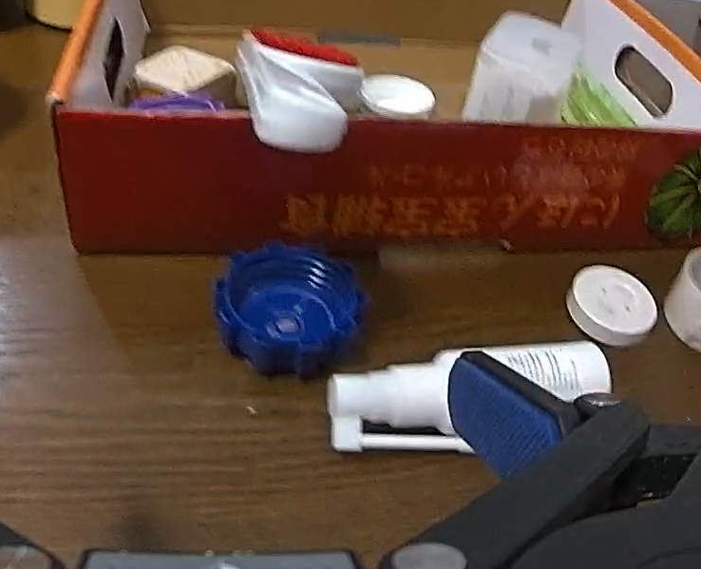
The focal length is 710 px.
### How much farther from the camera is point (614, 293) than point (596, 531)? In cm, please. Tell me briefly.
Along the optical axis, point (614, 293) is offset behind point (596, 531) by 22.7 cm.

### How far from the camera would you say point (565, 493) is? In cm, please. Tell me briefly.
In this image, the depth of point (565, 493) is roughly 8.1 cm.

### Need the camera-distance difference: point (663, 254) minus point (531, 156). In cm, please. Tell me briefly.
The difference in camera distance, point (663, 254) minus point (531, 156), is 5.7 cm.

